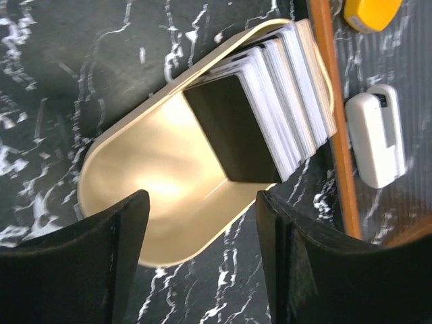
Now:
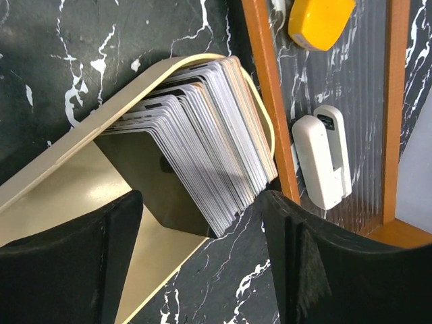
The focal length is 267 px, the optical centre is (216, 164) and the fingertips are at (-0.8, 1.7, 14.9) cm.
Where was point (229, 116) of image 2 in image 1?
[298, 70]
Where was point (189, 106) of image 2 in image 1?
[268, 57]
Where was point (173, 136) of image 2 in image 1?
[254, 80]
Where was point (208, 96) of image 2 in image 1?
[283, 51]
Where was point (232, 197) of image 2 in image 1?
[297, 145]
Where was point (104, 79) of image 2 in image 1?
[195, 47]
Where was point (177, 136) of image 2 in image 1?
[258, 80]
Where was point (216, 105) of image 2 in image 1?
[288, 59]
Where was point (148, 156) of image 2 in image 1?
[231, 100]
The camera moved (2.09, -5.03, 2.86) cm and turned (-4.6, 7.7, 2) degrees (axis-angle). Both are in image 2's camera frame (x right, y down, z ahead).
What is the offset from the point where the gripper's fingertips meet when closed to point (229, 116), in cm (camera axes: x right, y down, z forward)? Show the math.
In image 1: (298, 70)
Lens distortion: small
Without the rotation = (298, 70) rotated by (4.6, -7.7, -2) degrees = (258, 46)
Disparity in y = 46 − 116 = -70 px
Pixels from centre = 46 − 164 = -118 px
Depth = (focal length × move down − pixels from centre × move ahead) / disparity = (267 × (-5.03) − (-118) × 2.86) / (-70) = (-1343.01 − (-337.48)) / (-70) = -1005.53 / (-70) = 14.4 cm
Right of the camera = (x − centre x) × depth / focal length = (229 − 216) × 14.4 / 267 = 0.7 cm
Down from the camera = (y − centre y) × depth / focal length = (116 − 164) × 14.4 / 267 = -2.6 cm
From the fingertips = (right, down, depth) − fingertips = (0.7, -2.6, 14.4) − (-0.8, 1.7, 14.9) = (1.5, -4.3, -0.5) cm
Between the fingers? no
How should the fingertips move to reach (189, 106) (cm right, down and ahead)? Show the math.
In image 1: (268, 57)
Lens distortion: small
Without the rotation = (268, 57) rotated by (4.6, -7.7, -2) degrees = (228, 32)
Disparity in y = 32 − 106 = -74 px
Pixels from centre = 32 − 164 = -132 px
Depth = (focal length × move down − pixels from centre × move ahead) / disparity = (267 × (-5.03) − (-132) × 2.86) / (-74) = (-1343.01 − (-377.52)) / (-74) = -965.49 / (-74) = 13.0 cm
Right of the camera = (x − centre x) × depth / focal length = (189 − 216) × 13.0 / 267 = -1.3 cm
Down from the camera = (y − centre y) × depth / focal length = (106 − 164) × 13.0 / 267 = -2.8 cm
From the fingertips = (right, down, depth) − fingertips = (-1.3, -2.8, 13.0) − (-0.8, 1.7, 14.9) = (-0.5, -4.5, -1.9) cm
Between the fingers? no
